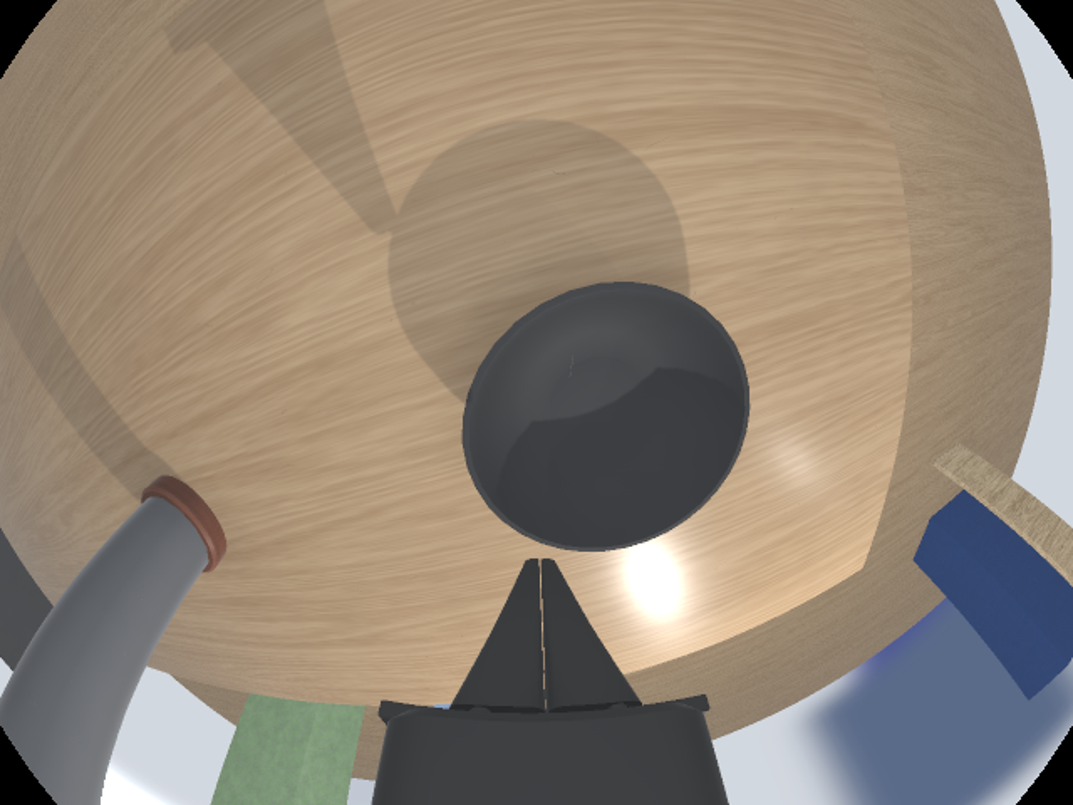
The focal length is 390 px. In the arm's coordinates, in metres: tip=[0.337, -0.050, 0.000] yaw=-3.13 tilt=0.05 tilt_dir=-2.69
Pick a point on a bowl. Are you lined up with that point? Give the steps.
Bowl: pixel (606, 416)
Spot straight below the gripper: (531, 481)
Error right in the picture ≈ 0.040 m
Error up in the picture ≈ 0.032 m
Picture right, in the arm's axes = (cos(yaw), sin(yaw)) = (cos(-3.13), sin(-3.13)) = (-1.000, -0.012)
Picture up, in the arm's axes = (-sin(yaw), cos(yaw)) = (0.012, -1.000)
Move = error right × picture right + error up × picture up = 0.040 × (-1.000, -0.012) + 0.032 × (0.012, -1.000) = (-0.040, -0.032) m
Goal = tip + move = (0.337, -0.050) + (-0.040, -0.032) = (0.297, -0.082) m
Length of the move = √((-0.040)² + (-0.032)²) = 0.051 m
Lined up (within 0.02 m)? 0.051 ≥ 0.02, so no
